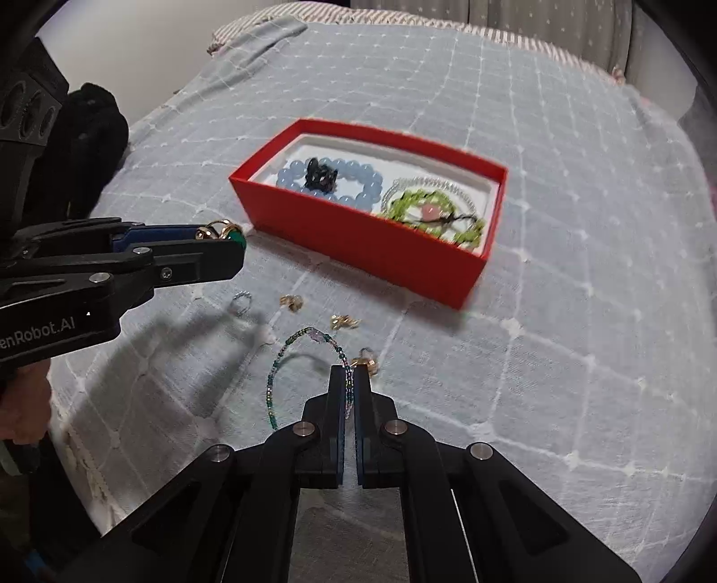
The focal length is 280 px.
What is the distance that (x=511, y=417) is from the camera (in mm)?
129

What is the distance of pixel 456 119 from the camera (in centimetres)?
31.4

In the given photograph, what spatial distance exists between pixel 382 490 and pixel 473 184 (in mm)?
199

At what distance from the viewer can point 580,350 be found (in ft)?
0.46

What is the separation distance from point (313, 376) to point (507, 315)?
0.429 ft

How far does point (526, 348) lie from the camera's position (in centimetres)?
14.9

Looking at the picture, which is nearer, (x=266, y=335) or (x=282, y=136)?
(x=266, y=335)

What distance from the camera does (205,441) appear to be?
0.13 metres

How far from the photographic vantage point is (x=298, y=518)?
0.363 ft

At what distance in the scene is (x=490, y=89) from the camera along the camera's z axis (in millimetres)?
394

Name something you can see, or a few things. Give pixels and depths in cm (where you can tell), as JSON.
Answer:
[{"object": "thin green beaded bracelet", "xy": [274, 386]}, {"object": "silver ring", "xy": [241, 303]}, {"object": "gold charm", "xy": [365, 361]}, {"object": "red box", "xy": [359, 245], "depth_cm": 16.8}]

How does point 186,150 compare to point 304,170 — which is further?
point 186,150

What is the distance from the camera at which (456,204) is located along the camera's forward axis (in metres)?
0.16

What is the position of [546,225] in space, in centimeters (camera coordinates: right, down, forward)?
(18.6, -7.3, 20.4)

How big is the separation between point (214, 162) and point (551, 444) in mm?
431

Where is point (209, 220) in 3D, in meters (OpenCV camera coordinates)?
(-0.133, -0.078, 0.227)

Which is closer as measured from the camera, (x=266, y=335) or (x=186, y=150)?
(x=266, y=335)

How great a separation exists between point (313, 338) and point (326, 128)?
0.18 m
